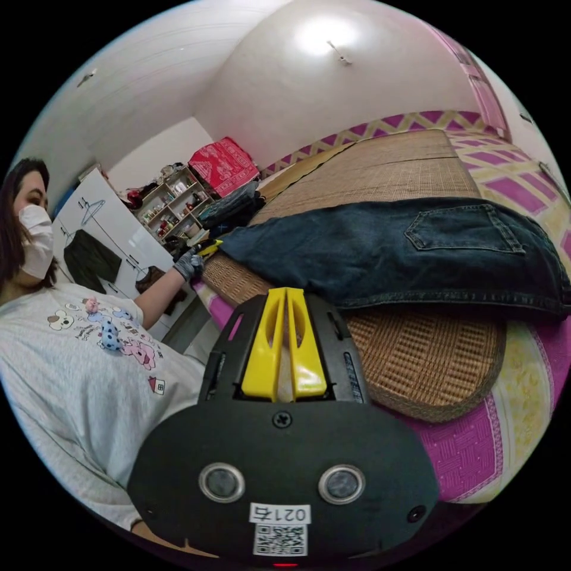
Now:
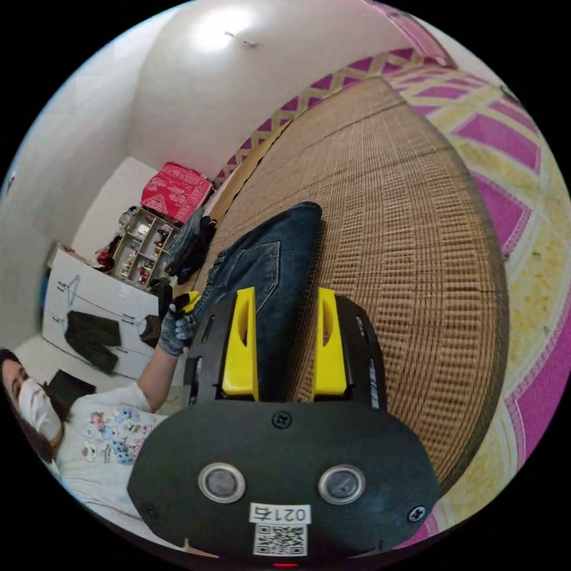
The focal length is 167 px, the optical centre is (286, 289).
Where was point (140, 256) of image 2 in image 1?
[167, 210]
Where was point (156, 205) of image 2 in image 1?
[202, 170]
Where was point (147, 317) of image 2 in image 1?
[151, 268]
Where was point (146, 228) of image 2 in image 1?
[184, 187]
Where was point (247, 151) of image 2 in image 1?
[304, 156]
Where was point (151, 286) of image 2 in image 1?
[166, 241]
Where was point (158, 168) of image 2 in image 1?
[216, 138]
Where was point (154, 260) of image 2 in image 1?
[179, 219]
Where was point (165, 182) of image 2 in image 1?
[218, 154]
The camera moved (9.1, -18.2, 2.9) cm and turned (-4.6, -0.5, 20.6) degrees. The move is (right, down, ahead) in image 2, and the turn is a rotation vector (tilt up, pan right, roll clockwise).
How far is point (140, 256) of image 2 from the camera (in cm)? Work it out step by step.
In image 1: (167, 210)
Lens distortion: too large to triangulate
Depth by eye ≈ 239.0 cm
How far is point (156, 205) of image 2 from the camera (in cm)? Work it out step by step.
In image 1: (202, 170)
Lens distortion: too large to triangulate
Depth by eye ≈ 224.3 cm
